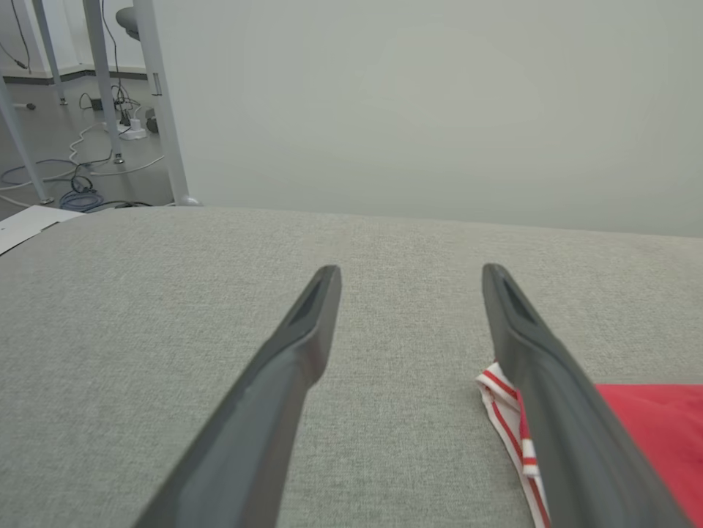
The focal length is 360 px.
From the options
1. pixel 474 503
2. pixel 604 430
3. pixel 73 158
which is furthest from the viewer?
pixel 73 158

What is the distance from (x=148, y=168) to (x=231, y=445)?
1613 millimetres

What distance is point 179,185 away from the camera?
0.691 m

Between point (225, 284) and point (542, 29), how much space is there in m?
0.566

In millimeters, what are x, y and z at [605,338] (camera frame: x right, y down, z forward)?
(201, 60, 261)

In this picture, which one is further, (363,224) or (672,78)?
(672,78)

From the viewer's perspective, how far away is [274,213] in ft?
1.433

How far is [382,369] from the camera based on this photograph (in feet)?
0.780

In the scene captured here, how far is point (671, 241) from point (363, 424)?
50.0cm

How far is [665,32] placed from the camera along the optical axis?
471 mm

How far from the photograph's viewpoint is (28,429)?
0.209m

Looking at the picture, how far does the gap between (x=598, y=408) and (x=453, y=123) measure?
1.966ft

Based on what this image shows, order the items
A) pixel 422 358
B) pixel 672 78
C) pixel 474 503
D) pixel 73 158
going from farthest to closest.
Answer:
pixel 73 158
pixel 672 78
pixel 422 358
pixel 474 503

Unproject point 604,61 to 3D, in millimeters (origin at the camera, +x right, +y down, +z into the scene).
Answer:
(400, -322, 504)

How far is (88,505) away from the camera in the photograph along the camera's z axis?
179 millimetres

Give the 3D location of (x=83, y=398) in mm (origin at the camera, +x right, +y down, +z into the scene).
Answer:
(-155, 78, 224)

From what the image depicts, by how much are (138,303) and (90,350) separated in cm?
4.7

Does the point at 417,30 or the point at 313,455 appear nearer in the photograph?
the point at 313,455

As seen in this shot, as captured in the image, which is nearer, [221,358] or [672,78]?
[221,358]

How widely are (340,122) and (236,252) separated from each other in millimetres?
348

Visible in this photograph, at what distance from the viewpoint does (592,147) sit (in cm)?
58.3

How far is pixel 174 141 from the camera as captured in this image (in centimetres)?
64.3

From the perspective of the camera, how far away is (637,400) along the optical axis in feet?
0.683
